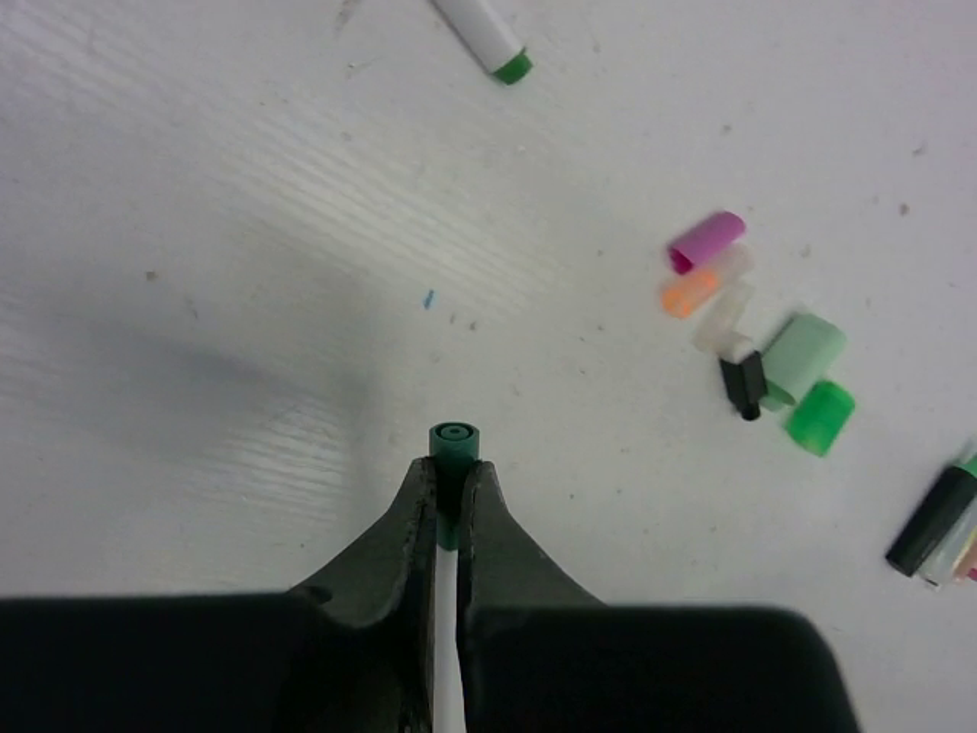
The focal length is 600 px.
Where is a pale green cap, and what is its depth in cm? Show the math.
Position in the image: (805, 356)
Edge pixels: (762, 401), (826, 320)
Span in the image = √((826 − 762)² + (401 − 320)²) = 103 px
True span ≈ 4.6 cm
Distance from the camera = focal length × true span ÷ span in the image = 600 × 4.6 ÷ 103 = 26.8 cm
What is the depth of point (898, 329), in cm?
31.3
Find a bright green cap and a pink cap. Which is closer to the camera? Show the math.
Bright green cap: at (820, 417), depth ≈ 28.5 cm
Pink cap: at (706, 238), depth ≈ 22.7 cm
Depths: 22.7 < 28.5
Closer: pink cap
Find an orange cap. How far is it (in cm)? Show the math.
Position in the image: (690, 295)
Edge pixels: (666, 309), (744, 247)
Span in the image = √((744 − 666)² + (309 − 247)²) = 100 px
True span ≈ 4.1 cm
Distance from the camera = focal length × true span ÷ span in the image = 600 × 4.1 ÷ 100 = 24.6 cm
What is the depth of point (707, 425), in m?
0.266
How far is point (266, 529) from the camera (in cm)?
18.7
